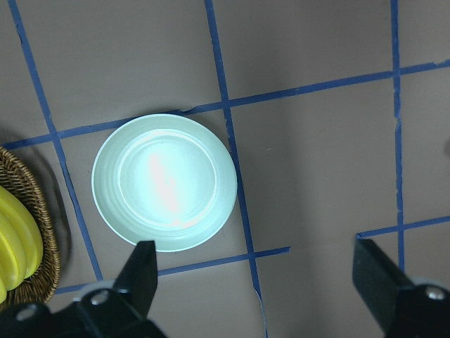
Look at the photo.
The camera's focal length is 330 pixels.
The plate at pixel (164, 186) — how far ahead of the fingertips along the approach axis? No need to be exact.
Approx. 30 centimeters.
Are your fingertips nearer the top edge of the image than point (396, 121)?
No.
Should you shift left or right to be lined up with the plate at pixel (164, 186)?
The answer is left.
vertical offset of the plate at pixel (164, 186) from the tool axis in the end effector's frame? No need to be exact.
Shift 5 centimeters down.
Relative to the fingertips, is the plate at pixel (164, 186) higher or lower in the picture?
In the picture, the plate at pixel (164, 186) appears higher than the fingertips.
